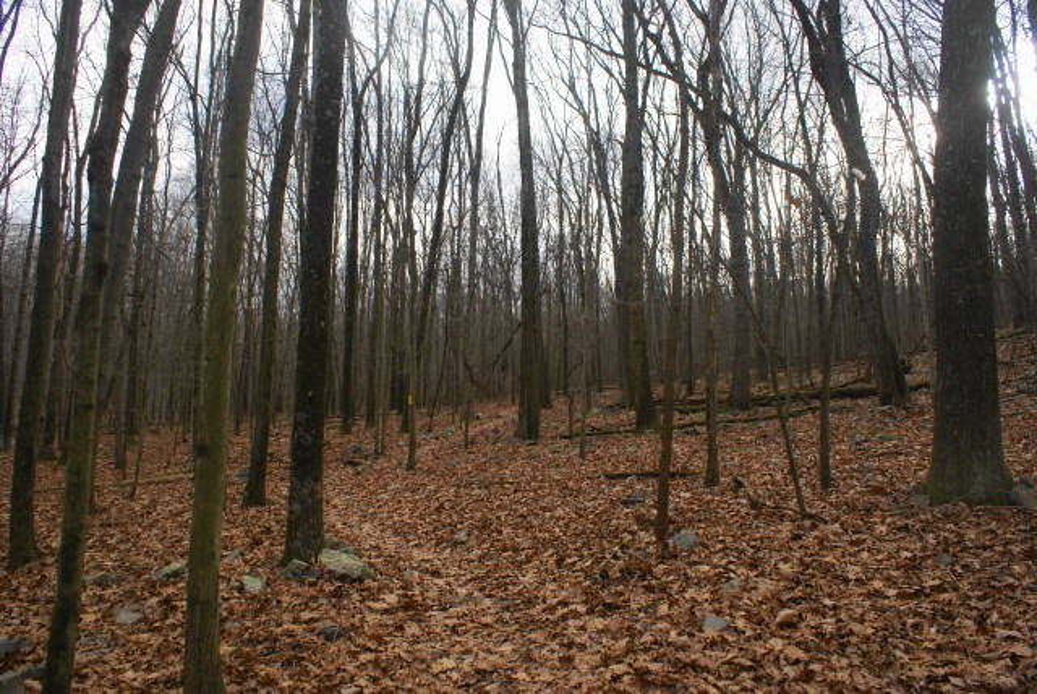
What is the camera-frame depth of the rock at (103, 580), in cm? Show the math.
Edge pixels: (85, 579), (126, 579)
Real size across the view ≈ 37.1 cm
Size in the image = 126 - 85 = 41 px
Focal length ≈ 630 px
Distance = focal length * real size / size in the image = 630 * 37.1 / 41 = 570.1 cm
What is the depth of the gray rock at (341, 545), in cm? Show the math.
Edge pixels: (323, 542), (355, 548)
Real size across the view ≈ 31.8 cm
Size in the image = sqrt((355 - 323)^2 + (548 - 542)^2) = 33 px
Distance = focal length * real size / size in the image = 630 * 31.8 / 33 = 607.1 cm
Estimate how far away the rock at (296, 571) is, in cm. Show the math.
Edge pixels: (281, 568), (314, 574)
Real size across the view ≈ 30.1 cm
Size in the image = sqrt((314 - 281)^2 + (574 - 568)^2) = 34 px
Distance = focal length * real size / size in the image = 630 * 30.1 / 34 = 557.7 cm
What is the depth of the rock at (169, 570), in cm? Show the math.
Edge pixels: (153, 576), (186, 565)
Real size across the view ≈ 31.9 cm
Size in the image = sqrt((186 - 153)^2 + (576 - 565)^2) = 35 px
Distance = focal length * real size / size in the image = 630 * 31.9 / 35 = 574.2 cm
